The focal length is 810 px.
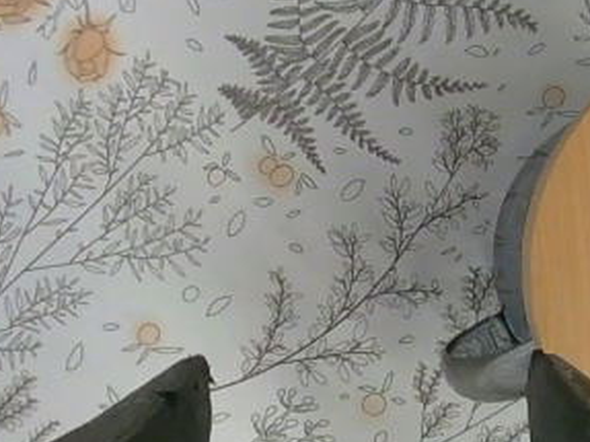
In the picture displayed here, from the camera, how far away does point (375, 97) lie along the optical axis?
30.3cm

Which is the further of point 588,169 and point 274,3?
point 274,3

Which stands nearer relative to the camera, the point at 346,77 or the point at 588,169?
the point at 588,169

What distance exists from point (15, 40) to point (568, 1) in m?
0.206

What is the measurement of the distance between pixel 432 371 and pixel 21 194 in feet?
0.552

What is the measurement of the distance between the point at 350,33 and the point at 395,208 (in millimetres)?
67

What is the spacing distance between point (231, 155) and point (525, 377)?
14.5 cm

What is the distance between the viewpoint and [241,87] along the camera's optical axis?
0.307m

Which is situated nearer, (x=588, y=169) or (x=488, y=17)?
(x=588, y=169)

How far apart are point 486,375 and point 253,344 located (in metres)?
0.106

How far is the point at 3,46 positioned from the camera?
313 millimetres

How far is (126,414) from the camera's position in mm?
115

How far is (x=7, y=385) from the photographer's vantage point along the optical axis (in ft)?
1.032

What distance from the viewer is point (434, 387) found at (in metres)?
0.303

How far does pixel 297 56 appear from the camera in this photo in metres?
0.305

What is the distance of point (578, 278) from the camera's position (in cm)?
19.4

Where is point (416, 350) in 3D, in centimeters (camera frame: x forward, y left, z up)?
(30.3, -4.7, -5.0)

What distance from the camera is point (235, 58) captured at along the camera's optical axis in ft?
1.006

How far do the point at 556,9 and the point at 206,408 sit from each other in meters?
0.223

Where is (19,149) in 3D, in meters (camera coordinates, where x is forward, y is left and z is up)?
(0.313, 0.101, 0.026)

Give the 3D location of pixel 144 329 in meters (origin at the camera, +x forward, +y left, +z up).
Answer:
(0.311, 0.056, -0.042)
